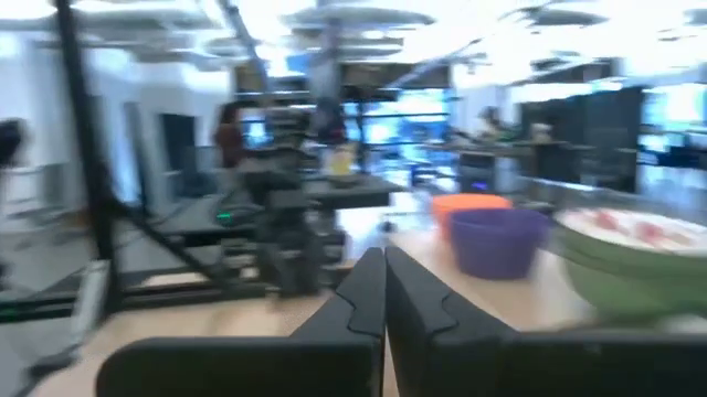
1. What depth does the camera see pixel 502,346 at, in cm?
It's about 4.1 cm away.
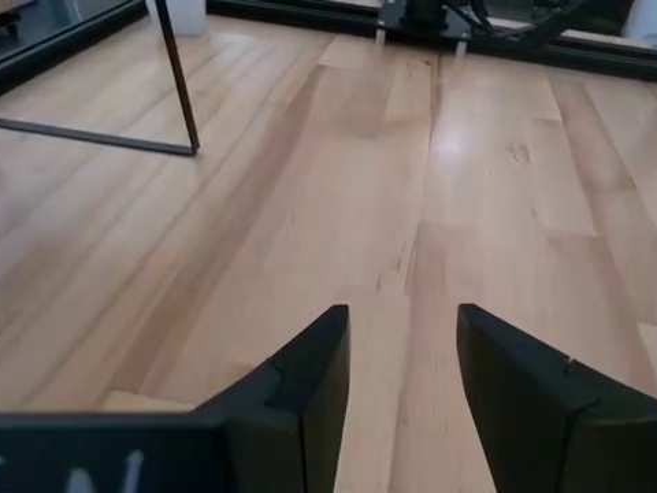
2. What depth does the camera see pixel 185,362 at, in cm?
It's about 23.3 cm away.
